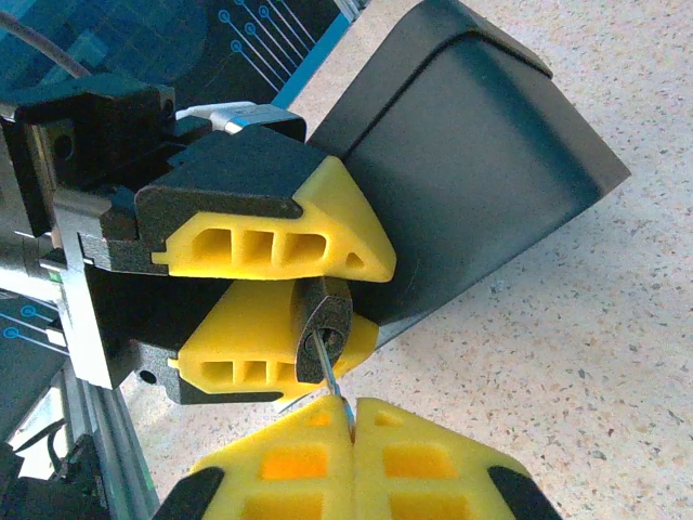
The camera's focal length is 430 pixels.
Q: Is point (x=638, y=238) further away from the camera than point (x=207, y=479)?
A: yes
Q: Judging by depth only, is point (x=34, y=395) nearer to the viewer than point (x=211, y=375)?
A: no
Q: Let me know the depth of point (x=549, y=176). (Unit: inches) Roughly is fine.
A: 4 inches
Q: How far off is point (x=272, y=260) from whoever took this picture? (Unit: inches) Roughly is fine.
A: 4 inches
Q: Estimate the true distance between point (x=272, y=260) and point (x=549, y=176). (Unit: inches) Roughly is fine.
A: 3 inches
